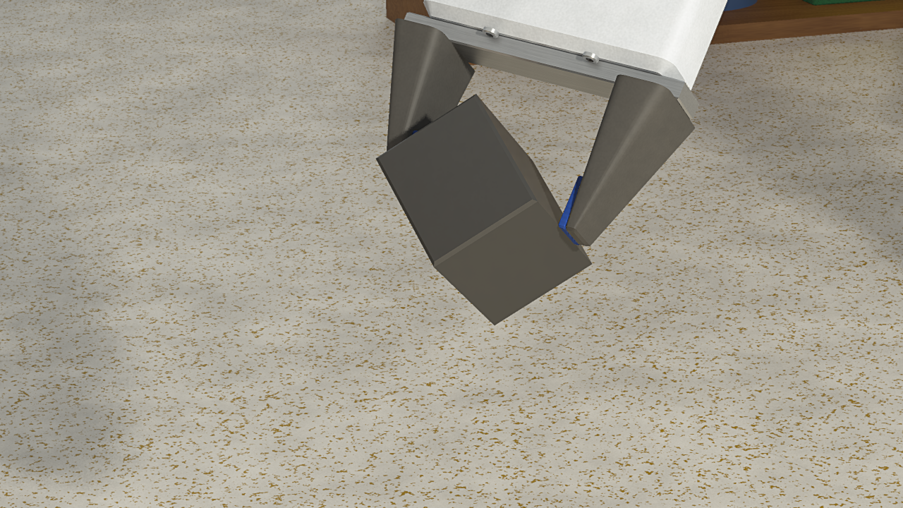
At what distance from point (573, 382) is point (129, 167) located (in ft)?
1.686

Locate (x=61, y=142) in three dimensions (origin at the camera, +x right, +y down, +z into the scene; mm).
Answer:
(-270, -78, 1707)

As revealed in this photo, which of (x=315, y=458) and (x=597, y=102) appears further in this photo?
(x=597, y=102)

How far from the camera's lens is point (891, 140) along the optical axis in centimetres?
166.9

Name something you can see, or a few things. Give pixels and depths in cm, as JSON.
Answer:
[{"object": "block", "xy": [482, 210], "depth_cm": 69.6}]

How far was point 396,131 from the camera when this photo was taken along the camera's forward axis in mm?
735

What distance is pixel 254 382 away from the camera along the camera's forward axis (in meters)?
1.230

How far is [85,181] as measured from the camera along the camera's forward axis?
1605 millimetres

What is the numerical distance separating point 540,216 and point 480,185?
1.9 cm

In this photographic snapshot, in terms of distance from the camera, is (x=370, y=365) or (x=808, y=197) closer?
(x=370, y=365)

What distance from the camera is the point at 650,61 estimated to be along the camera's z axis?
0.712 metres

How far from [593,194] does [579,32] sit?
0.051 metres

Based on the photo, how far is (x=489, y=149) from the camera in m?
0.702

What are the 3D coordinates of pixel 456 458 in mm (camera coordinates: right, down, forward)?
(2, 94, 1126)

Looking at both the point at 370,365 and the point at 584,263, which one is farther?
the point at 370,365

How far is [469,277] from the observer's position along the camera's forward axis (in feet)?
2.330

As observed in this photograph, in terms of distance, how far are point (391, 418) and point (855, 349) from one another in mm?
252

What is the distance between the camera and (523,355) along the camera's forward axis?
1.261 metres
